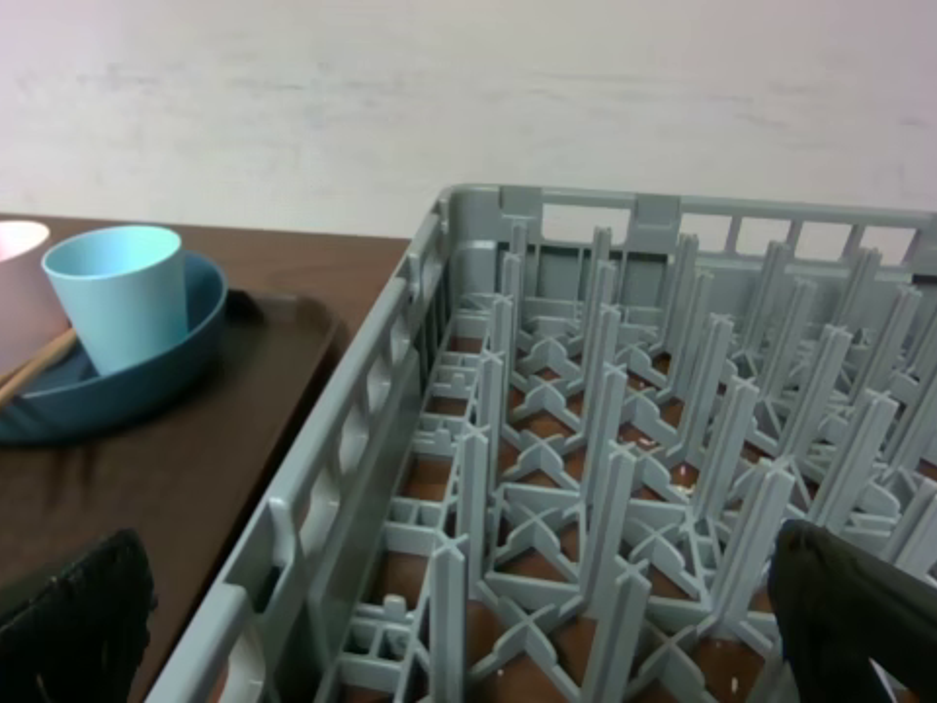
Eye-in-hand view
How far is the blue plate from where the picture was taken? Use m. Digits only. 0.337
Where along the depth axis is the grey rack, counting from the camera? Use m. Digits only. 0.337
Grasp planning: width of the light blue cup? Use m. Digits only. 0.069
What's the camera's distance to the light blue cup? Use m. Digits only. 0.361
